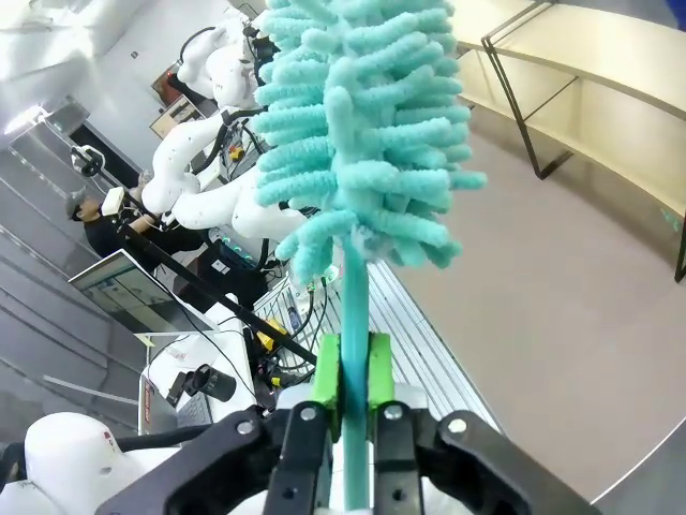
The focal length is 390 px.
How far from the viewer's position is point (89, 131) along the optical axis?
489.2 cm

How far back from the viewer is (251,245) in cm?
267.8

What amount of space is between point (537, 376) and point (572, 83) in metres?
0.596

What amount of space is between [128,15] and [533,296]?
554.8 cm

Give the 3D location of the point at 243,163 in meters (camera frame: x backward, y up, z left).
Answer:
(-2.328, 0.638, 0.622)

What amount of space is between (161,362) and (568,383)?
4.437 ft

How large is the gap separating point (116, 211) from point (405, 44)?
0.555m

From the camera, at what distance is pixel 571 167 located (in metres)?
0.742

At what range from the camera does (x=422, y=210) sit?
0.396 ft

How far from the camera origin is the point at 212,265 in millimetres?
2341

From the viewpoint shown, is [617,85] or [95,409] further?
[95,409]

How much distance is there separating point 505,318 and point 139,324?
1.155m

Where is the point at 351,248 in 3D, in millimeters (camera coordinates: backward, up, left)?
(-129, 6, -3)

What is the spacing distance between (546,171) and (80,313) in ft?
13.009

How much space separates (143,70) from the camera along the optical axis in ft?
16.048

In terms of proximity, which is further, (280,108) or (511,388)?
(511,388)

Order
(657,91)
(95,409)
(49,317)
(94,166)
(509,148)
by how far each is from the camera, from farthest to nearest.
(49,317)
(95,409)
(94,166)
(509,148)
(657,91)

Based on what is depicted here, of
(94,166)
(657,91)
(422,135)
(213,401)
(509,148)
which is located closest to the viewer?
(422,135)

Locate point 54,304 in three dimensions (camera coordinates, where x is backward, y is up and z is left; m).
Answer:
(-2.921, -0.362, 2.708)

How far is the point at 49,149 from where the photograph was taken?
3.720 meters

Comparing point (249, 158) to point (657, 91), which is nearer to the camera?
point (657, 91)

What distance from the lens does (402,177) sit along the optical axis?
0.109m

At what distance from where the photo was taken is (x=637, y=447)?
40.1 centimetres
